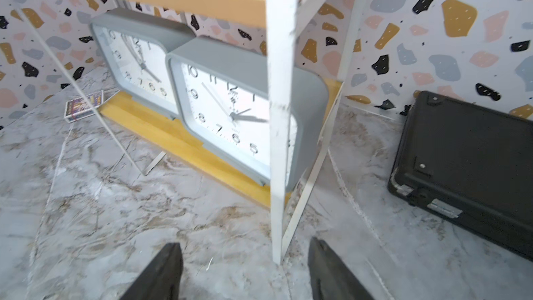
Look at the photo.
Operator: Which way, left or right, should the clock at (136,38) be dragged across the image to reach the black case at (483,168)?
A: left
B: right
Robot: B
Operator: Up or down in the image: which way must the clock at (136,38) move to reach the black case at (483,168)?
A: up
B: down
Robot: B
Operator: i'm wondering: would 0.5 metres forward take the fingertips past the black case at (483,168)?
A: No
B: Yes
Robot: B
